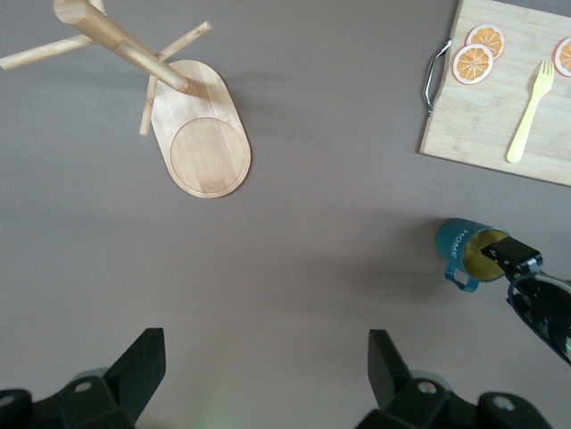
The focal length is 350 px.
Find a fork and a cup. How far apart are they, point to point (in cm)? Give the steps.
Fork: at (544, 82), depth ≈ 52.5 cm
Cup: at (462, 239), depth ≈ 51.4 cm
Difference across the image ≈ 27.2 cm
Depth difference = 52.5 - 51.4 = 1.1 cm
Total distance = √(difference across the image² + depth difference²) = √(27.2² + 1.1²) = 27.2 cm
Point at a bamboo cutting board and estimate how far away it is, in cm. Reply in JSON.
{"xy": [473, 124], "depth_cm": 54.3}
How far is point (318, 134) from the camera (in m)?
0.560
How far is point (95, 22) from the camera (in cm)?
27.8
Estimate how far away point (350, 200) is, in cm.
57.9
